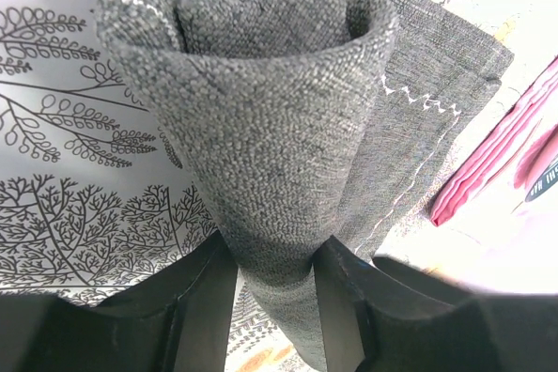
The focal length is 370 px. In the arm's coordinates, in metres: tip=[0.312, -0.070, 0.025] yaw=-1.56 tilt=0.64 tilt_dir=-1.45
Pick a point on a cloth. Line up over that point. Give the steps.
Cloth: at (540, 109)
Spot straight below the gripper: (273, 232)
Error right in the picture ≈ 0.239 m
Error up in the picture ≈ -0.034 m, ignoring height (the point only appears above the landing spot because of the viewpoint)
Picture right, in the arm's axes = (cos(yaw), sin(yaw)) = (cos(-1.56), sin(-1.56)) = (0.011, -1.000)
Picture up, in the arm's axes = (-sin(yaw), cos(yaw)) = (1.000, 0.011)
Move = error right · picture right + error up · picture up = 0.239 · (0.011, -1.000) + (-0.034) · (1.000, 0.011) = (-0.031, -0.239) m
Target = tip + move = (0.312, -0.070) + (-0.031, -0.239) = (0.281, -0.309) m
Length of the move = √((-0.031)² + (-0.239)²) = 0.241 m
Lined up to begin with (within 0.02 m)? 0.241 ≥ 0.02, so no
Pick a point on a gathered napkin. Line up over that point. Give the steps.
Gathered napkin: at (313, 89)
Spot straight below the gripper: (273, 232)
Error right in the picture ≈ -0.010 m, ignoring height (the point only appears right of the landing spot because of the viewpoint)
Error up in the picture ≈ 0.083 m
Picture right, in the arm's axes = (cos(yaw), sin(yaw)) = (cos(-1.56), sin(-1.56)) = (0.011, -1.000)
Picture up, in the arm's axes = (-sin(yaw), cos(yaw)) = (1.000, 0.011)
Move = error right · picture right + error up · picture up = -0.010 · (0.011, -1.000) + 0.083 · (1.000, 0.011) = (0.083, 0.011) m
Target = tip + move = (0.312, -0.070) + (0.083, 0.011) = (0.395, -0.059) m
Length of the move = √(0.083² + 0.011²) = 0.084 m
Lined up to begin with (within 0.02 m)? 0.084 ≥ 0.02, so no
